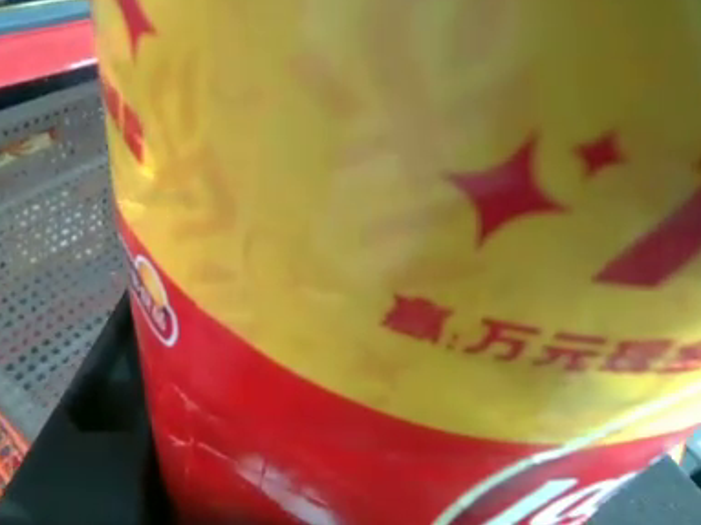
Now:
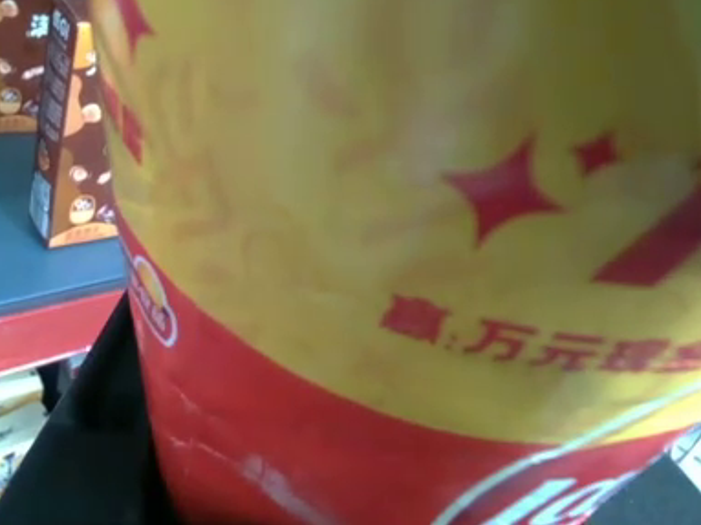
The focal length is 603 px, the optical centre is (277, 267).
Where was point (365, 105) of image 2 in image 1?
moved
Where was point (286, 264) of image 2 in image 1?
moved
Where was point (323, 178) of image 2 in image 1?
moved
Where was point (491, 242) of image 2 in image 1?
moved
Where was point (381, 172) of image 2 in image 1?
moved
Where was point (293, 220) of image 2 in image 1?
moved
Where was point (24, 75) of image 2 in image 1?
out of view
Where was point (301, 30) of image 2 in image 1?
moved
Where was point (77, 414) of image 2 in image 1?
on the gripper
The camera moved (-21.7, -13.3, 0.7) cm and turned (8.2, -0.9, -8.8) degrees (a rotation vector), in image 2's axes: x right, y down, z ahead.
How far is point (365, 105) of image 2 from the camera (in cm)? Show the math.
In image 1: it moved, so can't triangulate
Estimated depth ≈ 4.0 cm
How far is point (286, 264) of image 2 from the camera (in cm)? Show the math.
In image 1: it moved, so can't triangulate
Estimated depth ≈ 4.8 cm
